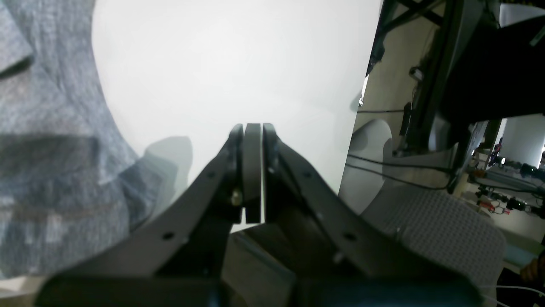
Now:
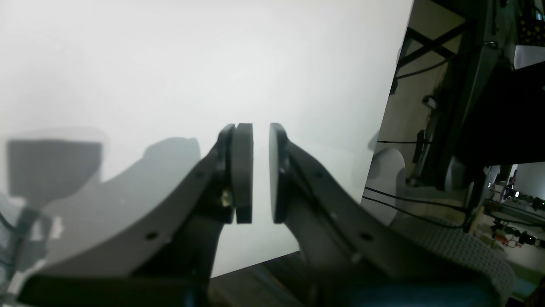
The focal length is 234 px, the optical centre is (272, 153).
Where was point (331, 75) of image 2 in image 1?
[305, 23]
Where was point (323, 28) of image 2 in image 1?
out of view
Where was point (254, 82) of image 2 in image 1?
[213, 24]
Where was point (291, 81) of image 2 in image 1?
[258, 26]
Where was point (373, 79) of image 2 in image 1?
[352, 31]
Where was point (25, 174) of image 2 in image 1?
out of view
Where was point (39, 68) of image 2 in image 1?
out of view
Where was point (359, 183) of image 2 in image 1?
[341, 147]
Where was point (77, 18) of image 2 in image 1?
out of view
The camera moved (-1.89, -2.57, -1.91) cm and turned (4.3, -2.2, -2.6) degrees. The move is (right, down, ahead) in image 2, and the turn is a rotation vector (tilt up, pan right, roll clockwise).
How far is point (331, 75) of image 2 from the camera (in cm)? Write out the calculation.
Match in image 1: (305, 23)
Lens distortion: small
With the camera's turn undone = (305, 23) rotated by (-4.3, 2.2, 2.6) degrees = (318, 46)
Disparity in y = 46 - 75 = -29 px
Pixels from centre = 46 - 153 = -107 px
Depth = (focal length × move down - pixels from centre × move ahead) / disparity = (234 × (-2.57) - (-107) × (-1.91)) / (-29) = (-601.38 - 204.37) / (-29) = -805.75 / (-29) = 27.8 cm
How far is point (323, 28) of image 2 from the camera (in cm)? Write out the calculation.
Match in image 1: out of view, so can't triangulate
Estimated depth ≈ 24.5 cm
